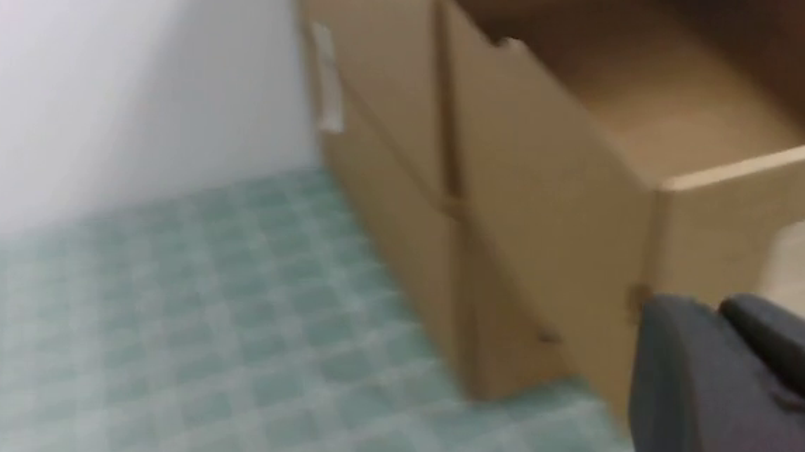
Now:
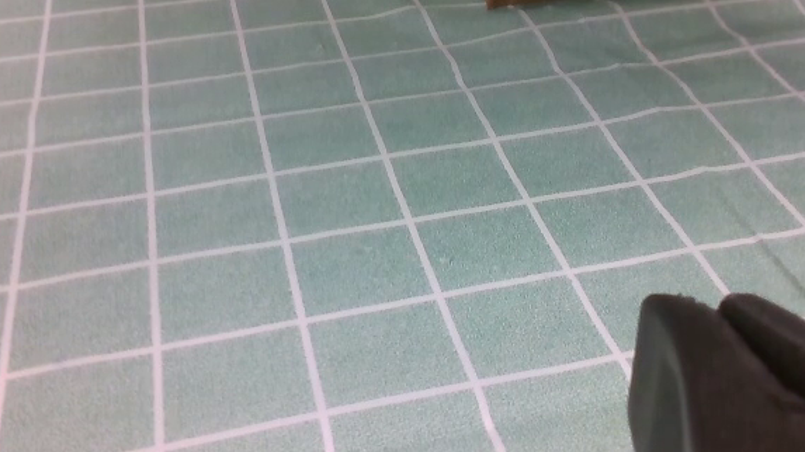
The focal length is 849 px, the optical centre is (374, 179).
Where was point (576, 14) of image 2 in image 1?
[544, 405]
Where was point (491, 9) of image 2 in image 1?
[470, 408]
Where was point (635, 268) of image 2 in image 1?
out of view
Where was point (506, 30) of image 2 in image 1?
[486, 433]
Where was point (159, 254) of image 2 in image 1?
out of view
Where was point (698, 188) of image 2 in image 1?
out of view
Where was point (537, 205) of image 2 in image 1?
out of view
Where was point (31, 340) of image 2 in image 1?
out of view
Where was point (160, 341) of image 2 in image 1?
out of view
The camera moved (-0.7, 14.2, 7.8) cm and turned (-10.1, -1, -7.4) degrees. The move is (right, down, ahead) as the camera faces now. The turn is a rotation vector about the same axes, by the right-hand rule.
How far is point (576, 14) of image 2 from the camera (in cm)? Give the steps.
In image 1: (544, 405)
Lens distortion: small
Corrected for the turn = (544, 405) rotated by (10.1, 1, 7.4) degrees = (533, 271)
Parallax in y = 271 − 14 = 257 px
Pixels from centre = 271 − 179 = 92 px
Depth = (focal length × move down − pixels from centre × move ahead) ÷ parallax = (849 × 14.2 − 92 × 7.8) ÷ 257 = (12055.8 − 717.6) ÷ 257 = 11338.2 ÷ 257 = 44.1 cm
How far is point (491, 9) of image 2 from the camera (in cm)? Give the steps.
In image 1: (470, 408)
Lens distortion: small
Corrected for the turn = (470, 408) rotated by (10.1, 1, 7.4) degrees = (462, 265)
Parallax in y = 265 − 9 = 256 px
Pixels from centre = 265 − 179 = 86 px
Depth = (focal length × move down − pixels from centre × move ahead) ÷ parallax = (849 × 14.2 − 86 × 7.8) ÷ 256 = (12055.8 − 670.8) ÷ 256 = 11385 ÷ 256 = 44.5 cm
